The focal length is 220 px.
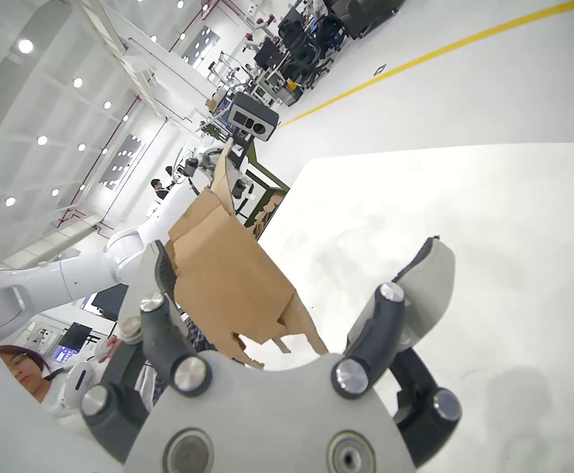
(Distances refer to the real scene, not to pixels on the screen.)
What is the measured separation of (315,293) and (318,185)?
1.110 ft

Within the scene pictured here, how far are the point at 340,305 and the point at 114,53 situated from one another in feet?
21.37

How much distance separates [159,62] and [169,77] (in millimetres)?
318

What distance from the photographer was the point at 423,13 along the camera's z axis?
6.110ft

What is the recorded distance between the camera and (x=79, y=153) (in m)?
4.93

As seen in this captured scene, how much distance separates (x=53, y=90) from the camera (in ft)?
11.58

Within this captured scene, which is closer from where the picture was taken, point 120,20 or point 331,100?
point 331,100

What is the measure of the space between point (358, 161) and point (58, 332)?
5668 mm

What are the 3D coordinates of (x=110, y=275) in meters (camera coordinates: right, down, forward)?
(-0.388, 0.115, 0.476)

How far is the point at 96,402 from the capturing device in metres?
0.06

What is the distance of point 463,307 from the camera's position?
0.23m

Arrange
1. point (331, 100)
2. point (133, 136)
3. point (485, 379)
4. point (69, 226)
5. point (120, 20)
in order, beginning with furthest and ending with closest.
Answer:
point (133, 136), point (69, 226), point (120, 20), point (331, 100), point (485, 379)

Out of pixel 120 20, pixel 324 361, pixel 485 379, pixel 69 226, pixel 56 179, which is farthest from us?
pixel 69 226

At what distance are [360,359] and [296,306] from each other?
4.76 inches

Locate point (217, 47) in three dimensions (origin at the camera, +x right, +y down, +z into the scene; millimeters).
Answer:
(-1654, -4820, 5526)

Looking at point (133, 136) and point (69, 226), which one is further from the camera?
point (133, 136)

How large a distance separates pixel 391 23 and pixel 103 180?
6.91 m

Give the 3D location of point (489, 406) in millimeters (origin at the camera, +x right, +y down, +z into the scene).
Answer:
(202, 174, 173)

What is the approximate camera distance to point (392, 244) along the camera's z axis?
352 millimetres

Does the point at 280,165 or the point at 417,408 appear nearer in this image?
the point at 417,408

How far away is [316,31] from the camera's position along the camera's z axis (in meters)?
2.75

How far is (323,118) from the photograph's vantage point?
245.4cm

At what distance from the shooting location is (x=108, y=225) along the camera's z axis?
5523 millimetres
